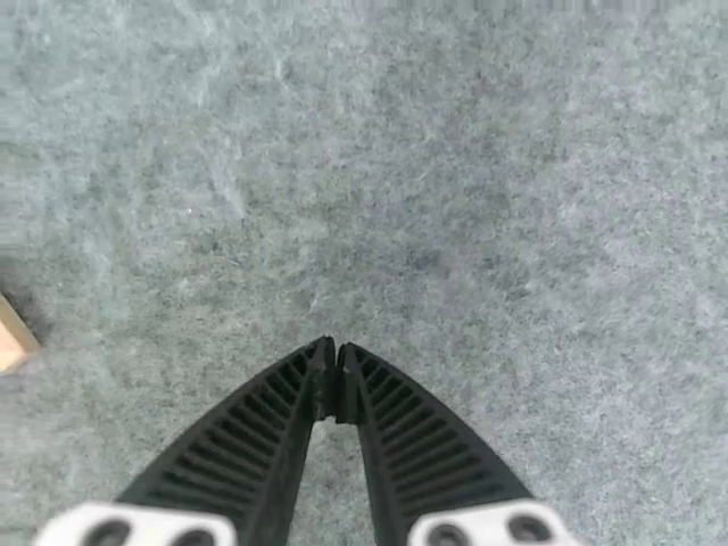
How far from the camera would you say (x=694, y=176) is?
18.0 centimetres

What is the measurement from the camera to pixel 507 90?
173 mm

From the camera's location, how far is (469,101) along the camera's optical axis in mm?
171

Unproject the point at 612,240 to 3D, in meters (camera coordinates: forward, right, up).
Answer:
(0.176, 0.086, 0.009)

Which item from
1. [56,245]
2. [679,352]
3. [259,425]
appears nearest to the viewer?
[259,425]

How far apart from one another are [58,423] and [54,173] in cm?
7.5

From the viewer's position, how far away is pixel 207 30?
0.161 m

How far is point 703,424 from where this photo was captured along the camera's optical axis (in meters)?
0.179

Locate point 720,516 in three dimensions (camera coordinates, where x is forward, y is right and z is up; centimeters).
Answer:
(18.0, 12.7, -8.8)

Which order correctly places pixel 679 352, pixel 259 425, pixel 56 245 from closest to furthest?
pixel 259 425, pixel 56 245, pixel 679 352

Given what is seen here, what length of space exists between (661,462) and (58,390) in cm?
19.7

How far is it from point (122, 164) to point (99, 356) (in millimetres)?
59

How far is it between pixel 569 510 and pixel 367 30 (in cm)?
17.1

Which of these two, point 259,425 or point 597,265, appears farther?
point 597,265

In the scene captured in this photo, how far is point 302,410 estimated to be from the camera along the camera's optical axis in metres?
0.109

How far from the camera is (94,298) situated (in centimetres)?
15.7

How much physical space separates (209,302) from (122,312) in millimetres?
26

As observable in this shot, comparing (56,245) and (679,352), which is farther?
(679,352)

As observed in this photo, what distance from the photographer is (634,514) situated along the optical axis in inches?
6.91

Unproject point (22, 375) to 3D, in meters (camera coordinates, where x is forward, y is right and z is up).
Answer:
(0.155, -0.101, -0.033)

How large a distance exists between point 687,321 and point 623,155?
6.1cm

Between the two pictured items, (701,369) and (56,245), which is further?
(701,369)

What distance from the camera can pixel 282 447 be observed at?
0.310 feet
